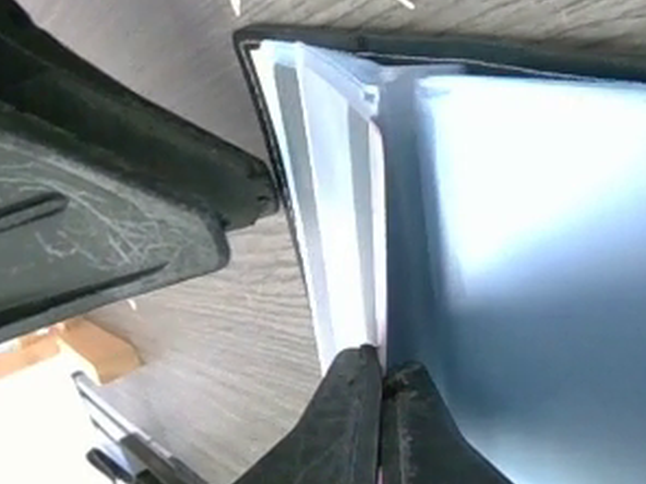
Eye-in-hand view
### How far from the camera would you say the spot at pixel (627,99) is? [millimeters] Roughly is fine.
105 mm

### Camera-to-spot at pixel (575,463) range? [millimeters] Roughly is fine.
137 mm

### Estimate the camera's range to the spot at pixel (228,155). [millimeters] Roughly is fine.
220 mm

